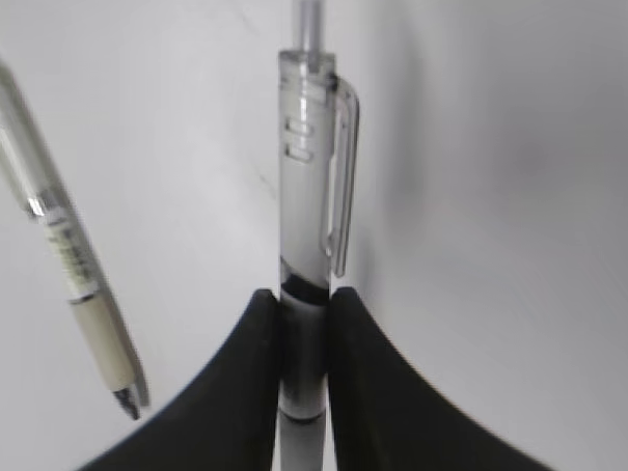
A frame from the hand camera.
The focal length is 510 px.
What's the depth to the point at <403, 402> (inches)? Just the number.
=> 3.0
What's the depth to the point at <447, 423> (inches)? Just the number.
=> 2.7
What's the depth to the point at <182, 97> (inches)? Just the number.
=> 6.6
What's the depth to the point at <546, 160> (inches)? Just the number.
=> 6.5
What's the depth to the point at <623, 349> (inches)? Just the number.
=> 7.2
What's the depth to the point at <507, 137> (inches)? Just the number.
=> 6.4
